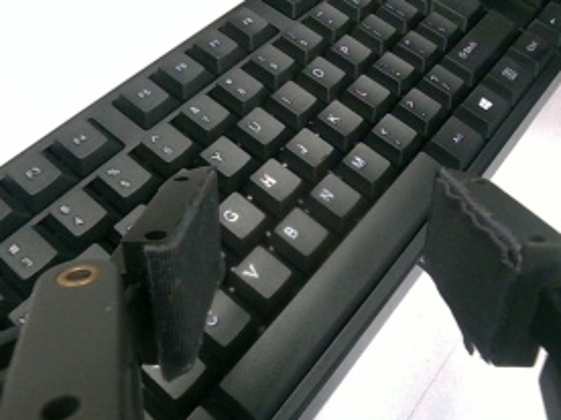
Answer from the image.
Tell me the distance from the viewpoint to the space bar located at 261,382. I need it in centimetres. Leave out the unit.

12.3

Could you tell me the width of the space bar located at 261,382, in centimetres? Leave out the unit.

1.6

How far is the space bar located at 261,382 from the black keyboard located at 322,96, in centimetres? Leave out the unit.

11.1

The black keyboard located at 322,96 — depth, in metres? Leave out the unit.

0.174

